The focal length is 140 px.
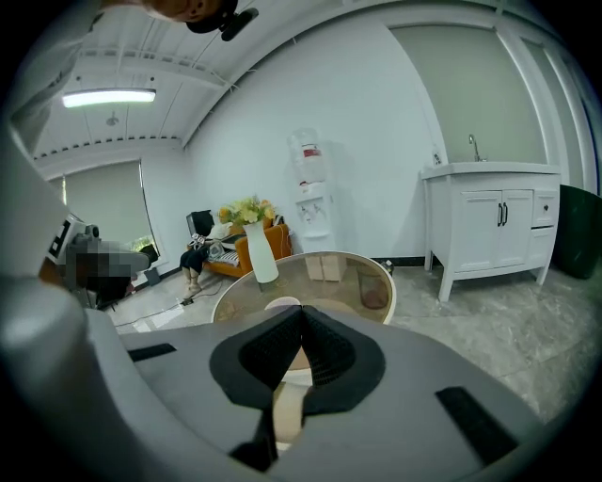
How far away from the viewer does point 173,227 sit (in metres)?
2.417

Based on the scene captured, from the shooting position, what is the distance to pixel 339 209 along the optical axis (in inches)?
51.58

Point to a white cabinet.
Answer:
(489, 231)

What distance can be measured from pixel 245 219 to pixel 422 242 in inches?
52.68

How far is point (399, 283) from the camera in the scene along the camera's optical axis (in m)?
0.969

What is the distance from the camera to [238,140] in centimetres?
168.3

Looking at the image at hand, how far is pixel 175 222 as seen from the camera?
8.049ft

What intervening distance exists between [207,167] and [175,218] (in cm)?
133.5

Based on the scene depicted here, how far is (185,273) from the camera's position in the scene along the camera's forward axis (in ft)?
4.912

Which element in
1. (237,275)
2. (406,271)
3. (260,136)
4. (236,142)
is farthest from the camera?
(236,142)

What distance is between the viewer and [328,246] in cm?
112.1

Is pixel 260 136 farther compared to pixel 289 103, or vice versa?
pixel 260 136

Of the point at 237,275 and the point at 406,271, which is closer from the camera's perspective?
the point at 406,271

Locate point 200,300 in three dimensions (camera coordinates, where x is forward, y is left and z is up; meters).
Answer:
(1.247, 1.073, -0.679)

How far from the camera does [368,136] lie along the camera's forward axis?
986mm

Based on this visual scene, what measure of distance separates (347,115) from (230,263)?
1.699 m

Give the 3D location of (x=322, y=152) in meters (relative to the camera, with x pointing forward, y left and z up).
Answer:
(1.104, -0.164, 0.704)

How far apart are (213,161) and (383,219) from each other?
8.794 feet
